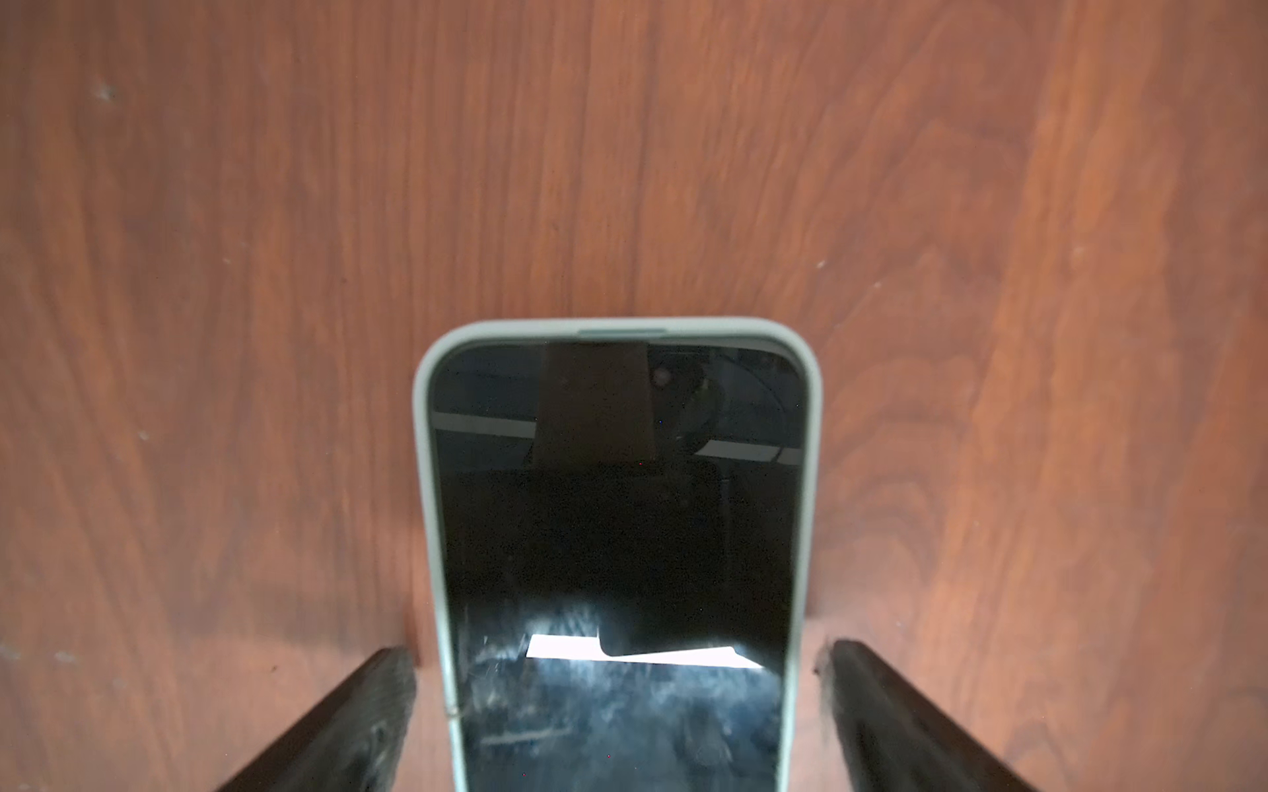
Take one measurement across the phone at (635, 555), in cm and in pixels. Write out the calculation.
Physical size ≈ 8.1 cm
Edge pixels: (428, 555), (810, 555)
Size in pixels = 810 - 428 = 382 px
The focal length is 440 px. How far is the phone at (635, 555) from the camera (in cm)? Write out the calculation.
Depth = focal length × physical size / size in pixels = 440 × 8.1 / 382 = 9.3 cm
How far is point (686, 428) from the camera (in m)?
0.090
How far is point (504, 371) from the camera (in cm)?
8.5
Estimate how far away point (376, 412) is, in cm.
9.2
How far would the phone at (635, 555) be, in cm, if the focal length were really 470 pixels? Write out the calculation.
Depth = focal length × physical size / size in pixels = 470 × 8.1 / 382 = 10.0 cm
